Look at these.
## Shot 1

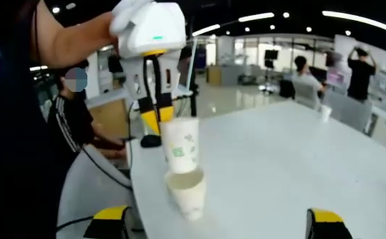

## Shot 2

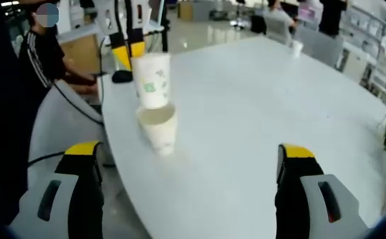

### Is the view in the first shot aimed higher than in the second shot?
yes

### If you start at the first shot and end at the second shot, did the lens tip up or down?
down

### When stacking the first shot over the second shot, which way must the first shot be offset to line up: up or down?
up

